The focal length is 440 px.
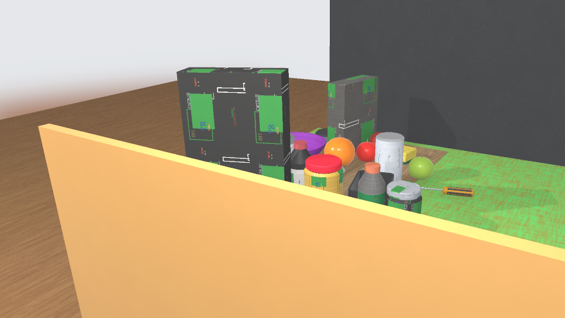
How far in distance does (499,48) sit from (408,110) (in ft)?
1.061

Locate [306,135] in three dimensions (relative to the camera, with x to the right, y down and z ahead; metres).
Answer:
(0.071, -0.069, 1.331)

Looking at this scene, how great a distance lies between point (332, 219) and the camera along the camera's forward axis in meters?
0.465

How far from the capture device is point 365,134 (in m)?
1.329

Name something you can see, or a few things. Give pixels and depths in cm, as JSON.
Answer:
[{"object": "box", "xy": [353, 108], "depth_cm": 125.6}, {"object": "can", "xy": [390, 153], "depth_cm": 103.7}, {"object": "screwdriver", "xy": [455, 191], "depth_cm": 101.4}]

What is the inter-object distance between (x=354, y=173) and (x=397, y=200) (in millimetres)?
340

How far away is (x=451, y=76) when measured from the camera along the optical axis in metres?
1.356

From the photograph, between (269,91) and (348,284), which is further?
(269,91)

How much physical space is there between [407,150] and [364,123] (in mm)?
160

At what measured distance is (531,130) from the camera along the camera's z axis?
127.5 cm

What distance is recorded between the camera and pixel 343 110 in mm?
1230

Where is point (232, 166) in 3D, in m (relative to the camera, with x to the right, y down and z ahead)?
(-0.097, 0.014, 0.857)

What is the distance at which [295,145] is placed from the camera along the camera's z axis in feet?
3.227

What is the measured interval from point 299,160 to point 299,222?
1.611ft

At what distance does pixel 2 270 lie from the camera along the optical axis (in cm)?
203.5

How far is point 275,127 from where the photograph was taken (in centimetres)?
80.7

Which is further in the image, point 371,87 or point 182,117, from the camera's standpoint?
point 371,87

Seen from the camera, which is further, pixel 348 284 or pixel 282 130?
pixel 282 130
